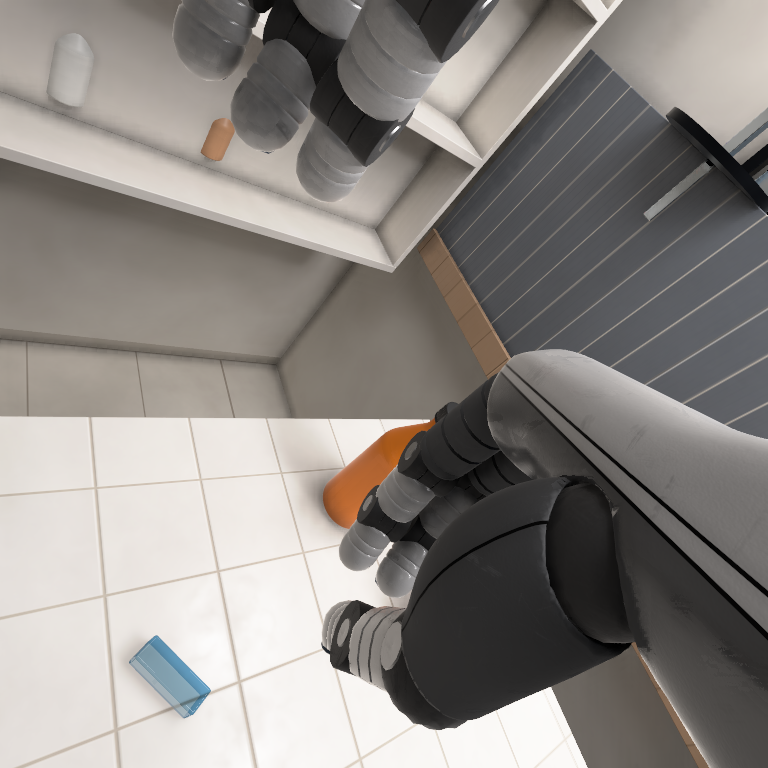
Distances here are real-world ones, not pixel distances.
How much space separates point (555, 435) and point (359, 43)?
102 mm

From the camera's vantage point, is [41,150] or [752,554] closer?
[752,554]

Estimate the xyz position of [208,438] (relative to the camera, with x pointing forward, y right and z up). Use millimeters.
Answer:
(555, -205, -64)

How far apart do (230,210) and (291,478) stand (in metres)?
0.61

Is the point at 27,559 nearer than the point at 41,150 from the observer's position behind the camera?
Yes

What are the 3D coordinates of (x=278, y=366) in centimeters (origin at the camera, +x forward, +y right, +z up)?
(197.8, -43.8, 7.3)

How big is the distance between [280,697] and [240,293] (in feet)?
4.37

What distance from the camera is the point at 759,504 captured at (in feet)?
0.24

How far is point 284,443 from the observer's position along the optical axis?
0.62 meters

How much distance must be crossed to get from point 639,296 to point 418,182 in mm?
603

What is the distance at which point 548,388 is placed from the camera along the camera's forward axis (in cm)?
13.3

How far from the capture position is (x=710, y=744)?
7.0 centimetres

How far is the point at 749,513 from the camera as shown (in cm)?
7.3

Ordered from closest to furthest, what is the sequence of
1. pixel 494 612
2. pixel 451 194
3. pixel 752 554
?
pixel 752 554, pixel 494 612, pixel 451 194

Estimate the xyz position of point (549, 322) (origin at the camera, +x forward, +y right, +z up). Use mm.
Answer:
(984, 342, 127)

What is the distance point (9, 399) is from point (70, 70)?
93.6 cm

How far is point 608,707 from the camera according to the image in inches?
37.49

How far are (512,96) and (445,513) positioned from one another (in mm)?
1038

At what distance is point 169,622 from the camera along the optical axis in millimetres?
425

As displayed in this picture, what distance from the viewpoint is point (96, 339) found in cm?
152.2

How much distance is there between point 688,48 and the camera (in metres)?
0.91

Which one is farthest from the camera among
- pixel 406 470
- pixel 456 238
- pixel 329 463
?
pixel 456 238

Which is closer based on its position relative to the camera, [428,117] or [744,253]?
[744,253]
